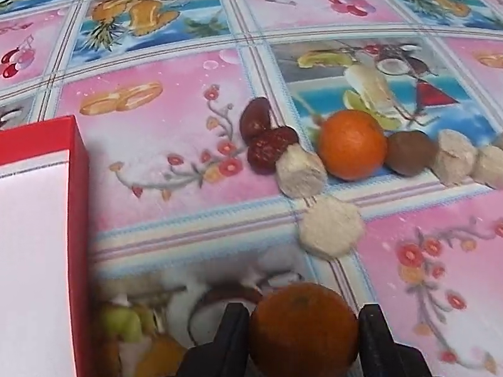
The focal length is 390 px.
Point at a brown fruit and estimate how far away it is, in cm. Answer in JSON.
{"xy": [302, 331], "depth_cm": 10.4}
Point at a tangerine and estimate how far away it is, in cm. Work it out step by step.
Pixel: (351, 150)
Endpoints: (344, 179), (359, 111)
Size in the image = √((359 - 344)² + (179 - 111)²) = 70 px
Actual size ≈ 3.3 cm
Depth = focal length × actual size / size in the image = 390 × 3.3 / 70 = 18.4 cm
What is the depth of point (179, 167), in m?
0.186
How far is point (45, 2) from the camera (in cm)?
29.3
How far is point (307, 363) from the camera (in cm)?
10.3
